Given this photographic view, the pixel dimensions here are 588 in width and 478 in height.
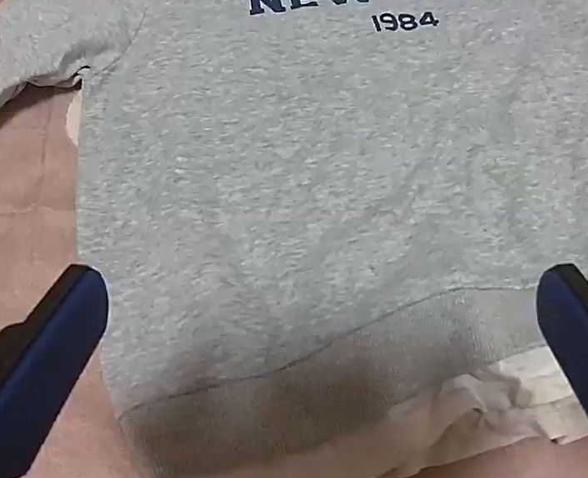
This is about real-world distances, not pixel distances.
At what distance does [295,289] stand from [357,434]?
0.255 feet

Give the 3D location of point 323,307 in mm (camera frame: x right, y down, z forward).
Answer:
(14, 33, 247)

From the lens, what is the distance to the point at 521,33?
31.6 centimetres

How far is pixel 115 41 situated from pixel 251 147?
12.9 centimetres

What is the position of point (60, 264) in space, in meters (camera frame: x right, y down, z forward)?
(-0.131, 0.020, 0.269)

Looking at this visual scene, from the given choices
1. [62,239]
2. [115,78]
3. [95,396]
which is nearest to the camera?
[95,396]

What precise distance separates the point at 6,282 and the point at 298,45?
0.237m

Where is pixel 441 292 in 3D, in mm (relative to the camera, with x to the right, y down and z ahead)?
(69, 27, 238)

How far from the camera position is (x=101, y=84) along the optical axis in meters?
0.307

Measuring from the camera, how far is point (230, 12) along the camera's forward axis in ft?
1.087

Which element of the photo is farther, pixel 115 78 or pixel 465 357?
pixel 115 78

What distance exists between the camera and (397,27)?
32.3 centimetres

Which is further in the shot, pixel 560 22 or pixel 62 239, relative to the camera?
pixel 560 22

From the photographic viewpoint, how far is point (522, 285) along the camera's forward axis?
24.0 centimetres

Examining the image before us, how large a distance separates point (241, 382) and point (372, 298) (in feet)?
0.242

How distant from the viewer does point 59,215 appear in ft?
0.920

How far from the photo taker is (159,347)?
9.47 inches

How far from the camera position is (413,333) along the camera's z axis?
0.758 ft

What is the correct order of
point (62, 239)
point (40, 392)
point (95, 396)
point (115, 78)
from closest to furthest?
point (40, 392), point (95, 396), point (62, 239), point (115, 78)

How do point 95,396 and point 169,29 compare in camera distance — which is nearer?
point 95,396

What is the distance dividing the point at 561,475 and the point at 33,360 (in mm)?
243

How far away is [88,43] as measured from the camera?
305mm

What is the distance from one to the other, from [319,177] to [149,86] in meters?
0.126
